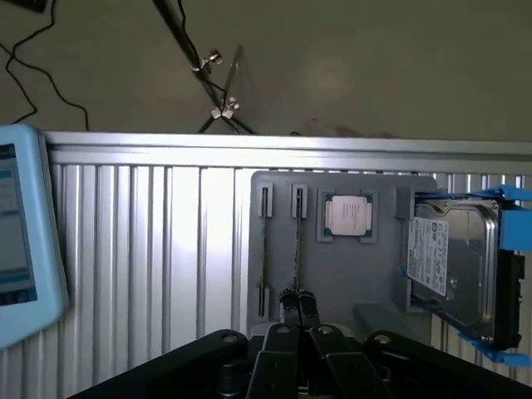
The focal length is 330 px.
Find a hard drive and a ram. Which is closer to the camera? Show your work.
Hard drive: at (445, 266), depth ≈ 26.5 cm
Ram: at (298, 241), depth ≈ 35.3 cm
Depths: 26.5 < 35.3
Answer: hard drive
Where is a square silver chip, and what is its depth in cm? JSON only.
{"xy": [349, 218], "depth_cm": 34.6}
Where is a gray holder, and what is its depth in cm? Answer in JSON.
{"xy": [332, 283], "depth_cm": 35.9}
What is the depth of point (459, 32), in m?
1.240
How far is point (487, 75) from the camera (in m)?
1.236
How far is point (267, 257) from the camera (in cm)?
35.8
